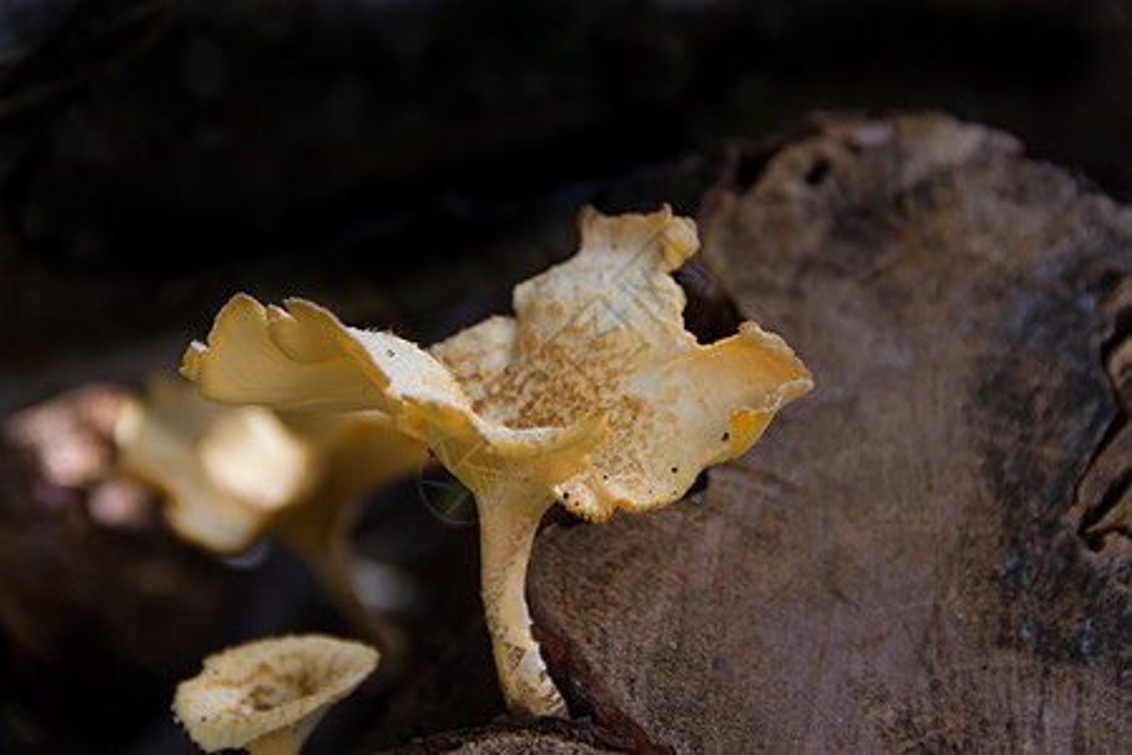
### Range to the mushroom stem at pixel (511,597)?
Approx. 16.6 cm

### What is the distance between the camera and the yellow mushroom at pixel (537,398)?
Approx. 16.8 cm

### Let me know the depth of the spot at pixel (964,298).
Approx. 20.5 cm

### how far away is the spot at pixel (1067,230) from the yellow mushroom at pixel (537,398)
Approx. 8.6 cm

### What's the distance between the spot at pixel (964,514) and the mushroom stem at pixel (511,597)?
Approx. 5.8 cm

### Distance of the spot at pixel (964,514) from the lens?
Approx. 18.5 cm

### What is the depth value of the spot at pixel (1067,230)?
Approx. 20.9 cm

